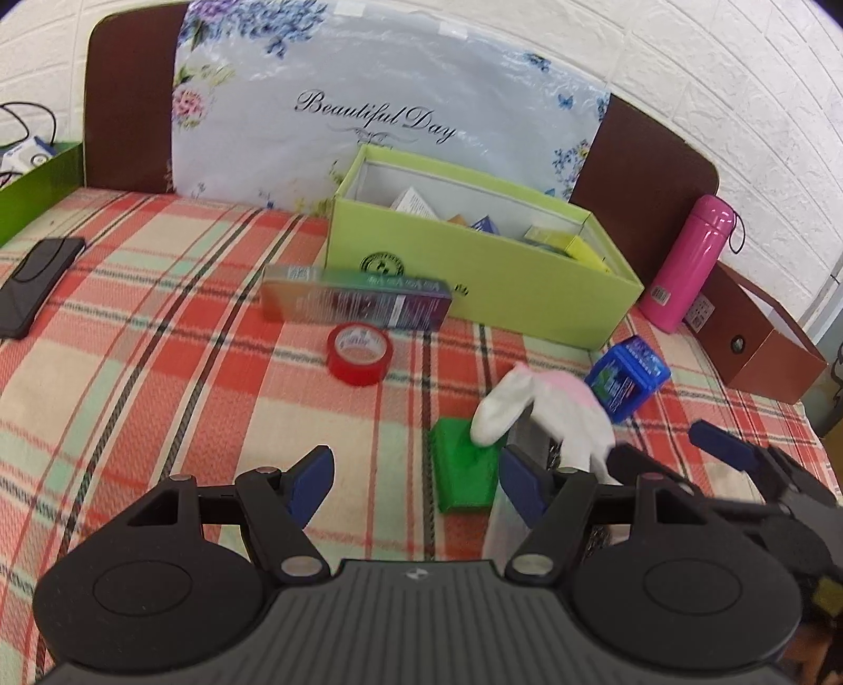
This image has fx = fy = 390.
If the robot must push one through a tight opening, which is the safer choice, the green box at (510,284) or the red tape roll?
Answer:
The red tape roll
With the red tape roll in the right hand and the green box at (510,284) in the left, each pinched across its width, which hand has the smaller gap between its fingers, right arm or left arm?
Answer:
Right arm
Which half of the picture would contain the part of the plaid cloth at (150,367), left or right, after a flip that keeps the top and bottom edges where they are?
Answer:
Right
